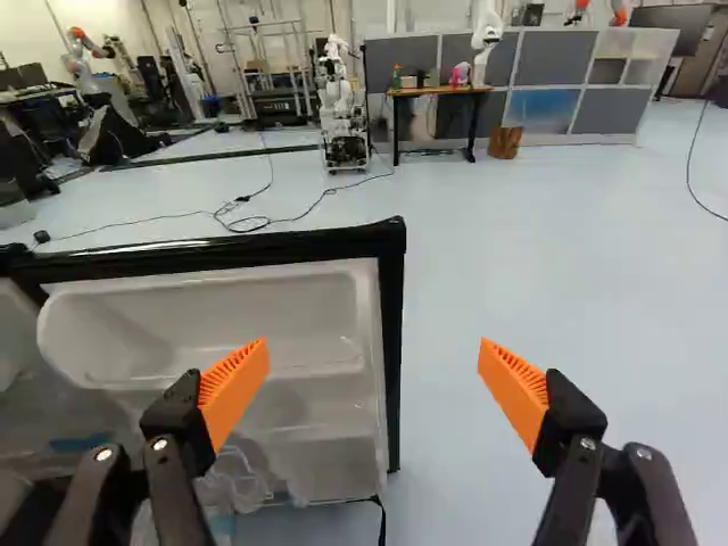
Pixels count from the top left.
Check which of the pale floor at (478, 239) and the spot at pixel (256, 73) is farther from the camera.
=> The spot at pixel (256, 73).
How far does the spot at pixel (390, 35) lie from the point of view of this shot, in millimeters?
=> 2780 millimeters.
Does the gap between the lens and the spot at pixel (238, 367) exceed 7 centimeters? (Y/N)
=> Y.
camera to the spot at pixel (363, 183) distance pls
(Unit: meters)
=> 2.745 meters.
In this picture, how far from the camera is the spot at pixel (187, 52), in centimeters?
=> 585.6 centimeters.
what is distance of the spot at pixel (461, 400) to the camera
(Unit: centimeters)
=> 97.0 centimeters.
